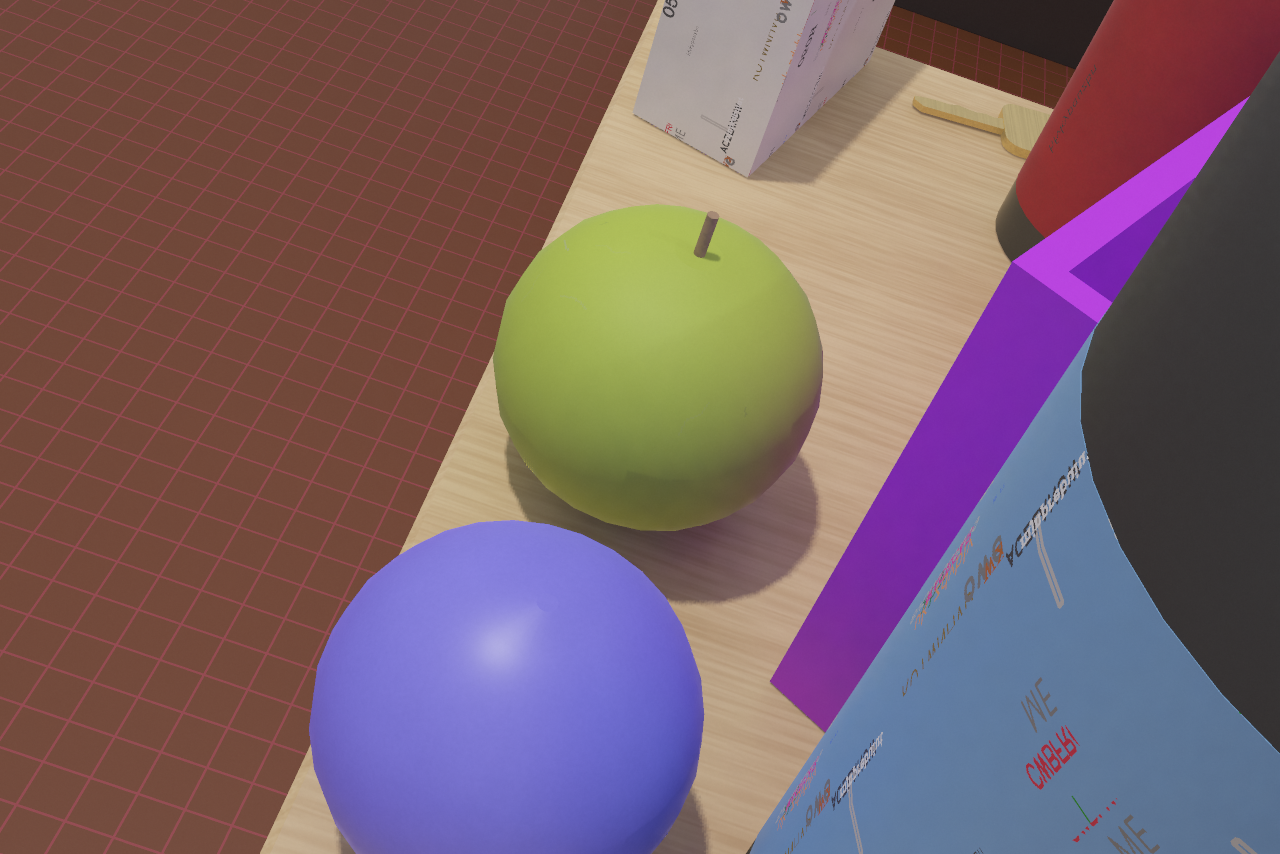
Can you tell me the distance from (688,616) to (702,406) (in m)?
0.06

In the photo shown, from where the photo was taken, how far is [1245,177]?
11.2 cm

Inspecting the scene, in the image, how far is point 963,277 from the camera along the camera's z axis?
413 mm

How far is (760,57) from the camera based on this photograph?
1.294ft

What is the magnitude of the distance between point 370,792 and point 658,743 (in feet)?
0.15

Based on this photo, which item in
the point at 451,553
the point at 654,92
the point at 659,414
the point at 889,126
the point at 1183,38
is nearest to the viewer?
the point at 451,553

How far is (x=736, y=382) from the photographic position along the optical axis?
0.27 meters

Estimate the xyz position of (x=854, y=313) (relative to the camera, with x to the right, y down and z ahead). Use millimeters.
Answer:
(61, -32, 389)

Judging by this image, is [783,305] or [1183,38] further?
[1183,38]

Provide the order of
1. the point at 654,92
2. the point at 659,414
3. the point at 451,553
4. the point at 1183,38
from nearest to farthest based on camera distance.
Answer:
the point at 451,553 → the point at 659,414 → the point at 1183,38 → the point at 654,92

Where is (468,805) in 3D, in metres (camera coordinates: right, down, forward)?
(-0.025, 0.056, 0.203)

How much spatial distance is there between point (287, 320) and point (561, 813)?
1517 millimetres

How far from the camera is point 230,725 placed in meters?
1.28

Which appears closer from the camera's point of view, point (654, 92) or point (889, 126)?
point (654, 92)

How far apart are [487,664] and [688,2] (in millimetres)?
251

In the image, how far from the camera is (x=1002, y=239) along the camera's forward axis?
428 mm

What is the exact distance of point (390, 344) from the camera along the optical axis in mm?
1668

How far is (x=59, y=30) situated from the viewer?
1922 mm

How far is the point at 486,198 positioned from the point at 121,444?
2.124 feet

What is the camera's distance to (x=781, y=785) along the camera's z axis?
0.28m

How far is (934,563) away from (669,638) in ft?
0.18

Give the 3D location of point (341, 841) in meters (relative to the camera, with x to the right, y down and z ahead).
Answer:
(-0.054, 0.075, 0.248)

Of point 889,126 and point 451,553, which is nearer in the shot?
point 451,553
